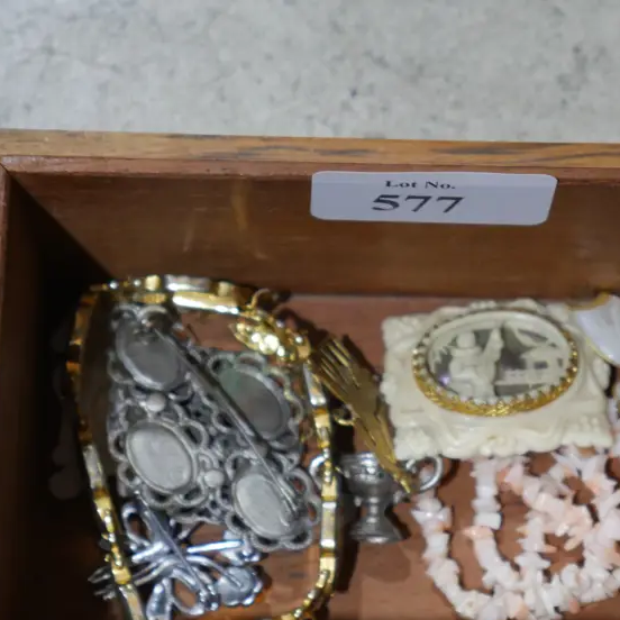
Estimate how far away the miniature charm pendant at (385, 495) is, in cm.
48.6
